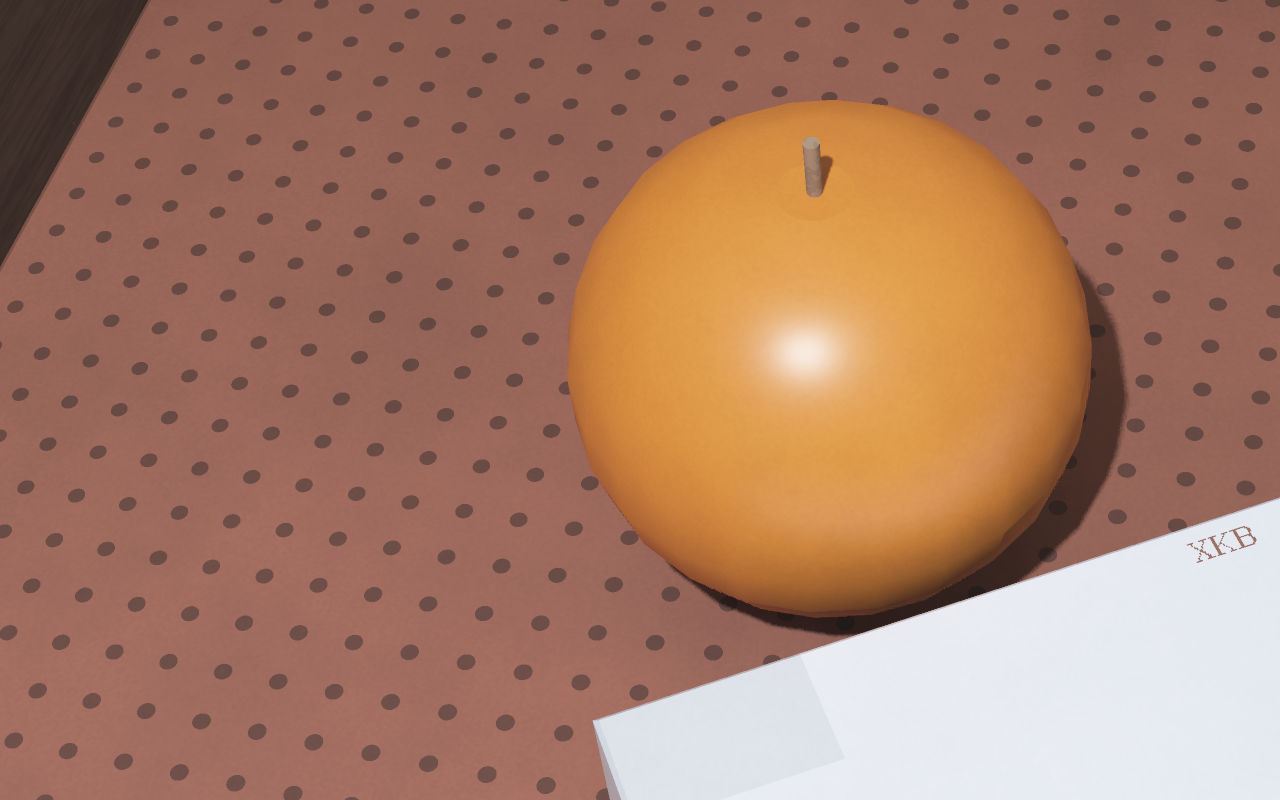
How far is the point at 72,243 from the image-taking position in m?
0.51

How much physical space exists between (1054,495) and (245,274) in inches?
6.24

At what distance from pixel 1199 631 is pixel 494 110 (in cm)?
19.8

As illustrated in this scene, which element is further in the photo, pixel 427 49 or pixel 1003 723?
pixel 427 49

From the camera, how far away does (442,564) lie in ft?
1.48

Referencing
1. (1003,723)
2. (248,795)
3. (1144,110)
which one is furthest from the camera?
(1144,110)

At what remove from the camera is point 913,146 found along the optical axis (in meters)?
0.40

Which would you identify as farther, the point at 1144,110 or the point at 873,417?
the point at 1144,110

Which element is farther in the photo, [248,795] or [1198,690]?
[248,795]

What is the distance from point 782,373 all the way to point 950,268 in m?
0.03

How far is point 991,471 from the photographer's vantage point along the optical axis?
1.288 feet

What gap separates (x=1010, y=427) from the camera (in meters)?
0.39

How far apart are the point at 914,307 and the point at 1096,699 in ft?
0.20

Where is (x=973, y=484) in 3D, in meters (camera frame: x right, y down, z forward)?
(0.049, 0.012, 0.392)

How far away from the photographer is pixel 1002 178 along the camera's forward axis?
0.41 m

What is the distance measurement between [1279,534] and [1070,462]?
0.06 metres

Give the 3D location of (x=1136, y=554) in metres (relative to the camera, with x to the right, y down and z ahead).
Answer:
(0.073, 0.023, 0.393)

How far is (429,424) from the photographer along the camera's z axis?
47.2 centimetres

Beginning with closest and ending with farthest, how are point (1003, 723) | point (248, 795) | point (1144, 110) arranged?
point (1003, 723) < point (248, 795) < point (1144, 110)

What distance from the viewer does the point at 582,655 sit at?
43.7 cm

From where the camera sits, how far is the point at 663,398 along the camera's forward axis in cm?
39.2

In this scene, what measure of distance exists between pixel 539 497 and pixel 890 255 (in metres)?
0.10

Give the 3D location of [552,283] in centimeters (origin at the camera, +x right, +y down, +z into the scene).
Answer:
(-1.6, -2.2, 49.1)
